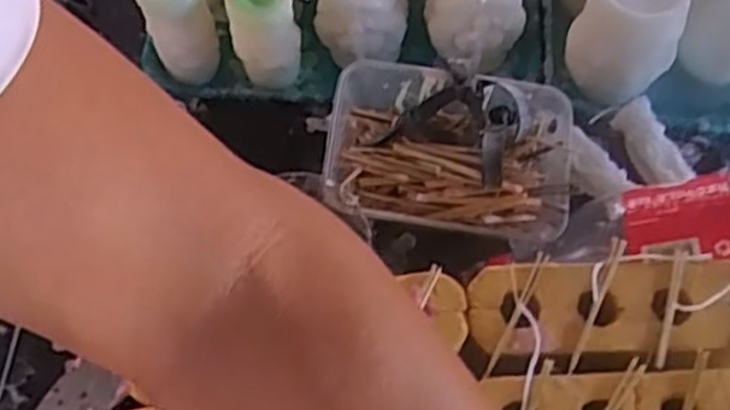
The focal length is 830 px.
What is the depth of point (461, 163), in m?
0.58
